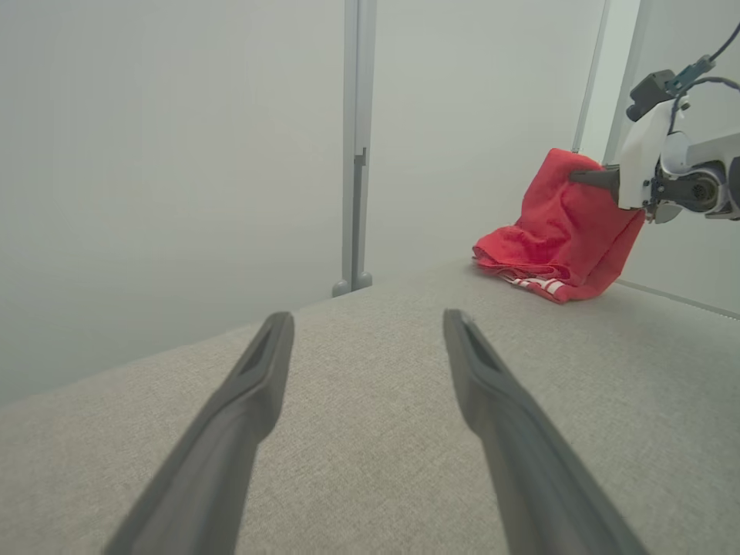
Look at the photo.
Measured from the camera, the closer of pixel (333, 45) and the red garment @ (559, 239) is the red garment @ (559, 239).
Measured from the camera, the closer of the grey cushion @ (651, 401) and pixel (24, 462) is pixel (24, 462).
Measured from the camera, the closer of pixel (417, 130) and pixel (338, 42) is pixel (338, 42).
Measured from the camera, the closer of pixel (124, 206) and pixel (586, 89) is pixel (124, 206).
The distance from the camera to pixel (27, 327) is 46.1cm.
Between the grey cushion @ (651, 401) and the red garment @ (559, 239), the distance is 24.0cm.
